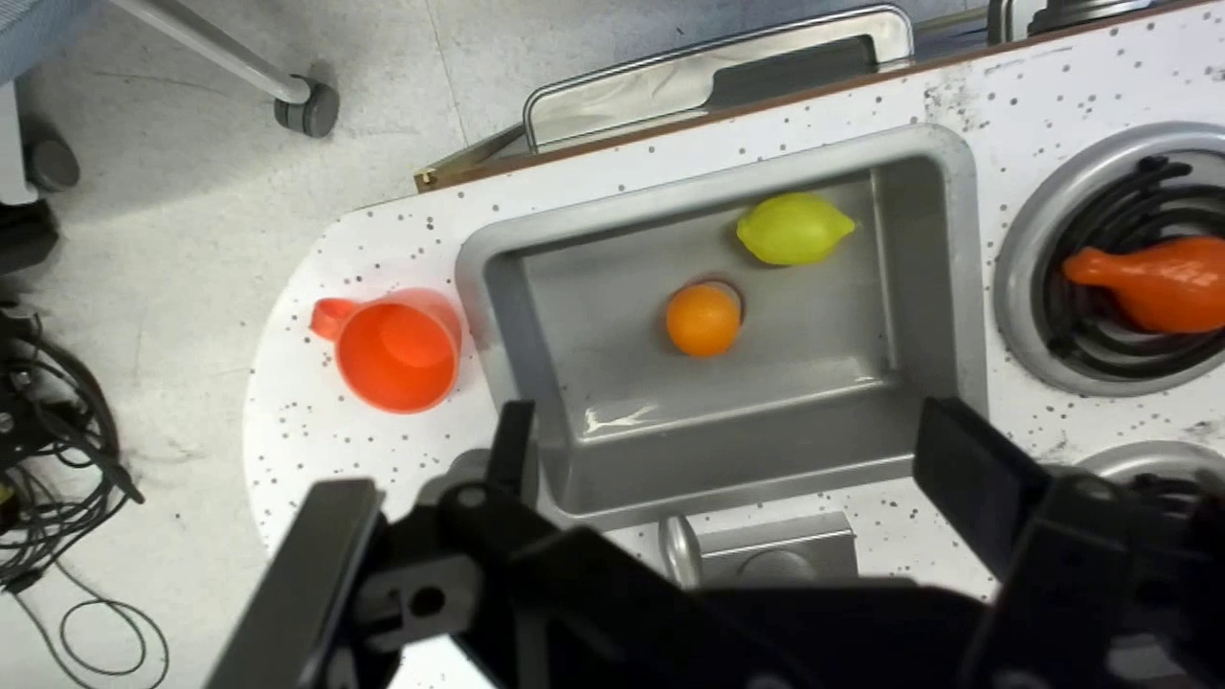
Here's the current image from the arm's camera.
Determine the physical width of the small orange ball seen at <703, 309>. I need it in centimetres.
3.9 centimetres
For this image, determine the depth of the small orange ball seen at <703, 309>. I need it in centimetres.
37.8 centimetres
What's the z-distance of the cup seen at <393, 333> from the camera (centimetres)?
35.9 centimetres
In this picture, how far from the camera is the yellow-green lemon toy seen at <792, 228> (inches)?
14.0 inches
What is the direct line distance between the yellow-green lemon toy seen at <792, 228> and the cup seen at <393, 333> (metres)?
0.210 metres
